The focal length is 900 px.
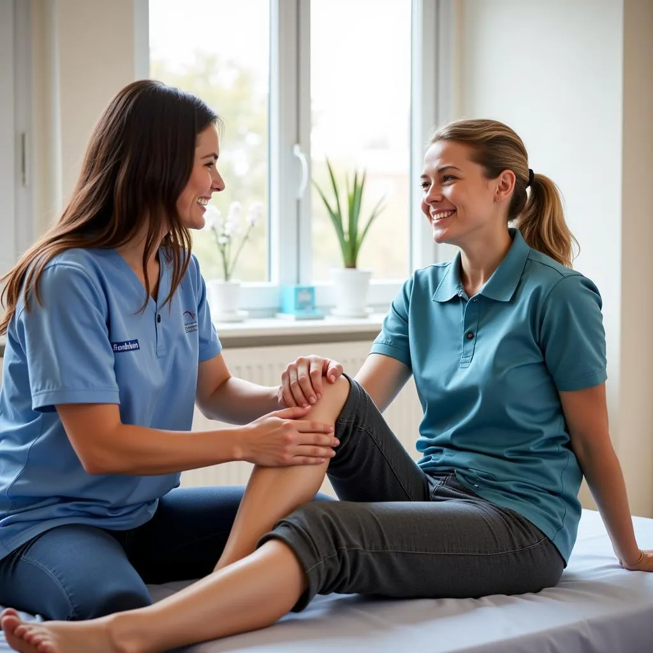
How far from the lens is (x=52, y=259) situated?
148 centimetres

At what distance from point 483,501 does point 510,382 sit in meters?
0.22

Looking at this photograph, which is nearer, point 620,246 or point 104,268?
point 104,268

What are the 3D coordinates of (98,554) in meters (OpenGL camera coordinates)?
(-0.36, -0.36, -1.42)

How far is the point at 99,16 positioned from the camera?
2668mm

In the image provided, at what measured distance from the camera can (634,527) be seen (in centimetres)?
192

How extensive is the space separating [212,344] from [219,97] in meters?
1.55

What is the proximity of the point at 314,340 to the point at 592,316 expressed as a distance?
1.61 m

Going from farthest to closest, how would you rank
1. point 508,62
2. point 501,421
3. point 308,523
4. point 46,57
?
point 508,62
point 46,57
point 501,421
point 308,523

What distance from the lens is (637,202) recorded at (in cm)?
293

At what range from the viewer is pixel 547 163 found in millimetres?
3172

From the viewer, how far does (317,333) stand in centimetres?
313

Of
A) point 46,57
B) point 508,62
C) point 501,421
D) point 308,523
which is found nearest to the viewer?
point 308,523

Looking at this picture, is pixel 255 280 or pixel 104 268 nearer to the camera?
pixel 104 268

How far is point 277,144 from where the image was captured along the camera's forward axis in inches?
128

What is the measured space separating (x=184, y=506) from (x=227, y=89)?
187cm

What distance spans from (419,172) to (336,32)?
610mm

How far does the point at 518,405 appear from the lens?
1.65m

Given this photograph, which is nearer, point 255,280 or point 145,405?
point 145,405

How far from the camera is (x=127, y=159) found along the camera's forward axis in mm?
1527

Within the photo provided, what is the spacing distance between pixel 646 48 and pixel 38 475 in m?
2.34

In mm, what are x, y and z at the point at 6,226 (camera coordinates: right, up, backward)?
(-952, 297, -2689)

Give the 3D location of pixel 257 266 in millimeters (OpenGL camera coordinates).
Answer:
(-253, 220, -3309)
